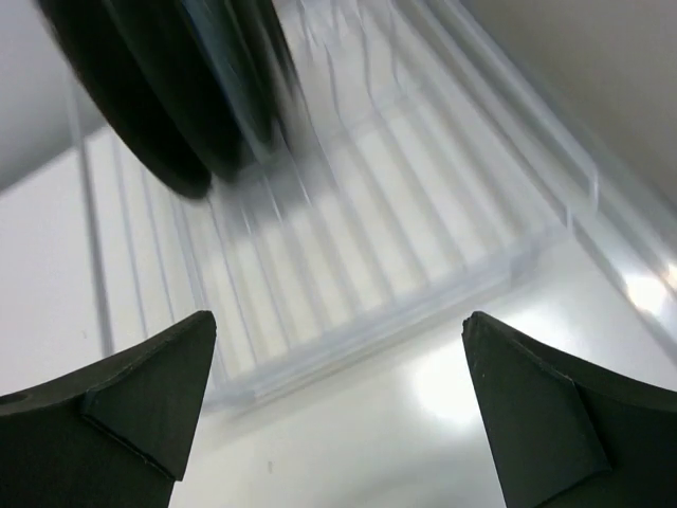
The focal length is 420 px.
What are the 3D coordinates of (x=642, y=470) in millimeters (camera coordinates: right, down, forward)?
(44, 32, 62)

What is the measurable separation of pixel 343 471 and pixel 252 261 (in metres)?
0.193

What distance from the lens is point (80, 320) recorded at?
423 mm

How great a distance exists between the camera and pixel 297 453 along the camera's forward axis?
0.317 meters

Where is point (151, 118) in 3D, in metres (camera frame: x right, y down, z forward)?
(-0.139, -0.101, 0.295)

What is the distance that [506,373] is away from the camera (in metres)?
0.111

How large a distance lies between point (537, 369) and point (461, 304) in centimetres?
22.8

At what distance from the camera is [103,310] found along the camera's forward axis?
41.9cm

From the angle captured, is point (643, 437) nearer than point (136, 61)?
Yes

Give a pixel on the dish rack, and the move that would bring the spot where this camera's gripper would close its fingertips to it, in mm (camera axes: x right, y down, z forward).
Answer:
(423, 212), offset (68, -61, 201)

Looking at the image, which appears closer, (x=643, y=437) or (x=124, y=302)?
(x=643, y=437)

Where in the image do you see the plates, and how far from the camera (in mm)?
(161, 92), 280 mm

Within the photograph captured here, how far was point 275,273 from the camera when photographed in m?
0.373

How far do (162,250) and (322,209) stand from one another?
17.4 cm

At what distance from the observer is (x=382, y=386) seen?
31.4cm

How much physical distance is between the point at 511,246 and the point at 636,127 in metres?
0.140

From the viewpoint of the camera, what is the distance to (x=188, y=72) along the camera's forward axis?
0.928 feet

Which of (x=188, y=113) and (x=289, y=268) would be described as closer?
(x=188, y=113)

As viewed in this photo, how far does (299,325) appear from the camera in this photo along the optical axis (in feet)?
1.146
